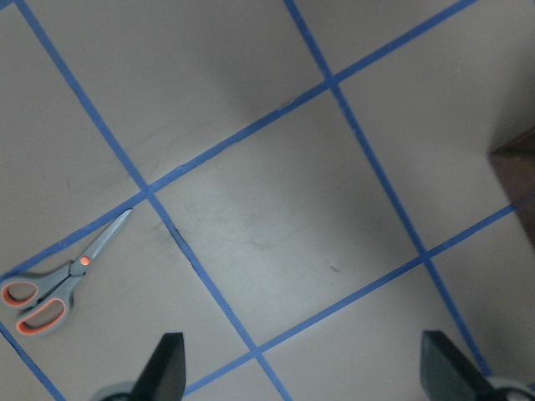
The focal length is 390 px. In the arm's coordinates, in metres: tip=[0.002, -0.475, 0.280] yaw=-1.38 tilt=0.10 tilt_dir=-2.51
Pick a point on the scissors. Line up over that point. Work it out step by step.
Scissors: at (51, 290)
Going straight down, the gripper lands at: (269, 202)
Offset right in the image ≈ -0.257 m
Offset up in the image ≈ -0.098 m
Image right, in the arm's axes = (cos(yaw), sin(yaw)) = (cos(-1.38), sin(-1.38)) = (0.190, -0.982)
Image up, in the arm's axes = (-sin(yaw), cos(yaw)) = (0.982, 0.190)
Move = offset right × image right + offset up × image up = -0.257 × (0.190, -0.982) + (-0.098) × (0.982, 0.190) = (-0.145, 0.234) m
Target = tip + move = (0.002, -0.475) + (-0.145, 0.234) = (-0.143, -0.241) m
Distance to move = √((-0.145)² + 0.234²) = 0.275 m
Lined up already (within 0.02 m)? 0.275 ≥ 0.02, so no
